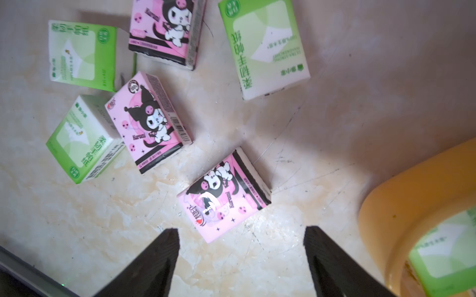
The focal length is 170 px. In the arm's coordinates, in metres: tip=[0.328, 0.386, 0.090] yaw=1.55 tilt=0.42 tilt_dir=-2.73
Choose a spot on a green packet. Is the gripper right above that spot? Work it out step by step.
Green packet: pixel (91, 59)
Going straight down, the gripper lands at: (250, 205)
Gap right in the image: about -0.147 m
Gap up in the image: about 0.120 m
Image right, in the arm's axes = (cos(yaw), sin(yaw)) = (cos(1.55), sin(1.55)) = (0.021, 1.000)
Image up, in the arm's axes = (-sin(yaw), cos(yaw)) = (-1.000, 0.021)
Move = gap right * image right + gap up * image up = -0.147 * (0.021, 1.000) + 0.120 * (-1.000, 0.021) = (-0.123, -0.144) m
New position = tip + move = (0.328, 0.386) + (-0.123, -0.144) = (0.205, 0.242) m
Distance to move = sqrt((-0.123)^2 + (-0.144)^2) = 0.189 m
Lined up (within 0.02 m)? 0.189 >= 0.02, so no
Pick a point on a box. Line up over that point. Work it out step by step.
Box: pixel (260, 22)
Going straight down, the gripper lands at: (250, 205)
Gap right in the image: about 0.006 m
Gap up in the image: about 0.134 m
Image right, in the arm's axes = (cos(yaw), sin(yaw)) = (cos(1.55), sin(1.55)) = (0.021, 1.000)
Image up, in the arm's axes = (-sin(yaw), cos(yaw)) = (-1.000, 0.021)
Move = gap right * image right + gap up * image up = 0.006 * (0.021, 1.000) + 0.134 * (-1.000, 0.021) = (-0.134, 0.009) m
New position = tip + move = (0.328, 0.386) + (-0.134, 0.009) = (0.194, 0.395) m
Distance to move = sqrt((-0.134)^2 + 0.009^2) = 0.134 m
Lined up to begin with (within 0.02 m)? 0.134 >= 0.02, so no
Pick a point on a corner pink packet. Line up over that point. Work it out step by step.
Corner pink packet: pixel (139, 108)
Going straight down, the gripper lands at: (250, 205)
Gap right in the image: about -0.101 m
Gap up in the image: about 0.078 m
Image right, in the arm's axes = (cos(yaw), sin(yaw)) = (cos(1.55), sin(1.55)) = (0.021, 1.000)
Image up, in the arm's axes = (-sin(yaw), cos(yaw)) = (-1.000, 0.021)
Move = gap right * image right + gap up * image up = -0.101 * (0.021, 1.000) + 0.078 * (-1.000, 0.021) = (-0.080, -0.099) m
New position = tip + move = (0.328, 0.386) + (-0.080, -0.099) = (0.248, 0.287) m
Distance to move = sqrt((-0.080)^2 + (-0.099)^2) = 0.127 m
Lined up to begin with (within 0.02 m)? 0.127 >= 0.02, so no
